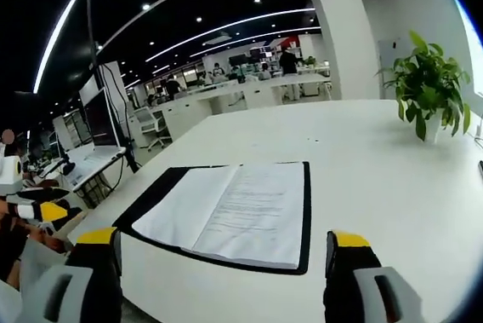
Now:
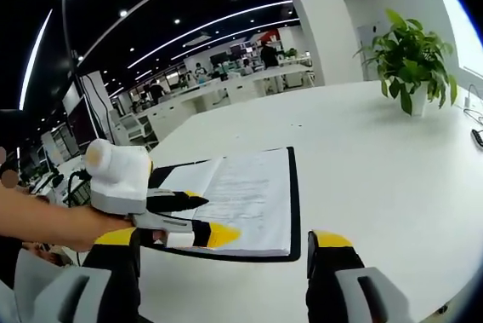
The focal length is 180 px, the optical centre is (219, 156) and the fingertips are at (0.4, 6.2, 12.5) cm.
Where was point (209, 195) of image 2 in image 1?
[224, 203]
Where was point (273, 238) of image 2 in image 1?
[285, 251]
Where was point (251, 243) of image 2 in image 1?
[263, 254]
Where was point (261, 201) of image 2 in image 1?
[275, 214]
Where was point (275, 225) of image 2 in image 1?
[288, 239]
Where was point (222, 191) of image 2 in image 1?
[237, 200]
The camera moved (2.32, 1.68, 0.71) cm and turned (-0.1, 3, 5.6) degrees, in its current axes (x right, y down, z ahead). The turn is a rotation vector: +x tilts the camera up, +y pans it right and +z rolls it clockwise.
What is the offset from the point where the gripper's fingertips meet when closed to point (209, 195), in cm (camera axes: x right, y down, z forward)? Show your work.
Same point in image 1: (224, 203)
Lens distortion: too large to triangulate
Depth ≈ 38.2 cm
Right of the camera ≈ -2.2 cm
Down from the camera ≈ 8.5 cm
Offset = (right, down, depth) - fingertips = (-2.2, 8.5, 38.2) - (0.4, 6.2, 12.5) = (-2.6, 2.3, 25.7) cm
Between the fingers? no
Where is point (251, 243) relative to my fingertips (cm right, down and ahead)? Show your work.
Same point in image 1: (263, 254)
Lens distortion: too large to triangulate
Depth ≈ 24.0 cm
Right of the camera ≈ 4.6 cm
Down from the camera ≈ 12.8 cm
Offset = (right, down, depth) - fingertips = (4.6, 12.8, 24.0) - (0.4, 6.2, 12.5) = (4.2, 6.6, 11.5) cm
Between the fingers? no
